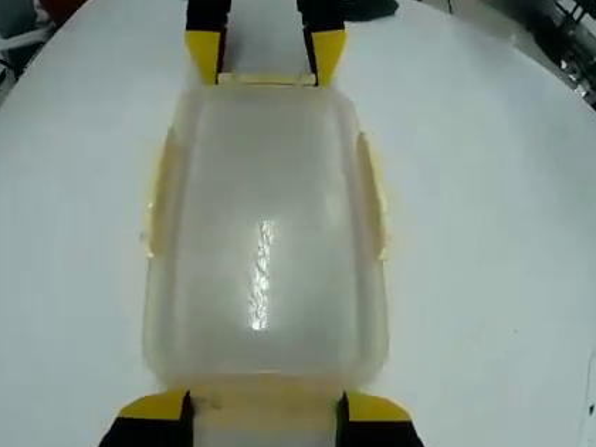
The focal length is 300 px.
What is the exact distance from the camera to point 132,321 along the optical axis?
0.410ft

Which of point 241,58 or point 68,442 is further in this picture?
point 241,58

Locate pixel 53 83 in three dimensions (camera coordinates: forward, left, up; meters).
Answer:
(0.183, 0.216, 0.139)

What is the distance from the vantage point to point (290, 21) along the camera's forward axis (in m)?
0.235

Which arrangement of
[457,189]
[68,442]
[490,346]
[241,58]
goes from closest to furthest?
[68,442] → [490,346] → [457,189] → [241,58]

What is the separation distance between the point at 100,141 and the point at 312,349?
182 millimetres

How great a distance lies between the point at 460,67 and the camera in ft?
0.817

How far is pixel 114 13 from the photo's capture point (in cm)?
23.3

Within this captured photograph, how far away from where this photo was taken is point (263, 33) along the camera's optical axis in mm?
222

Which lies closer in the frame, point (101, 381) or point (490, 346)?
point (101, 381)

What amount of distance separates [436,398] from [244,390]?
105 mm

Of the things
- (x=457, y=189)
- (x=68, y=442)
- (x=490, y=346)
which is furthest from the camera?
(x=457, y=189)

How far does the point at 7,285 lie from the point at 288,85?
0.220 m

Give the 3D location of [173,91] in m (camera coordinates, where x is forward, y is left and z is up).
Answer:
(0.184, 0.084, 0.096)

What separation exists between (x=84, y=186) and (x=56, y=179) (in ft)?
0.093

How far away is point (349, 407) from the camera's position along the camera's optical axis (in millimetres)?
87

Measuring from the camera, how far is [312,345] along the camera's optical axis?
0.118m

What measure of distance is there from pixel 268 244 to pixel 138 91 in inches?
6.17

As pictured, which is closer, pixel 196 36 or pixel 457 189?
pixel 196 36

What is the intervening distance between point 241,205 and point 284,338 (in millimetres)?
64

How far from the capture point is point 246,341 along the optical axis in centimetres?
11.5

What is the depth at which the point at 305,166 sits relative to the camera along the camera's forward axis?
0.152m

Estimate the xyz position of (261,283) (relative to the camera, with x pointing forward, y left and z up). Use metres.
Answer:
(0.126, 0.015, -0.026)
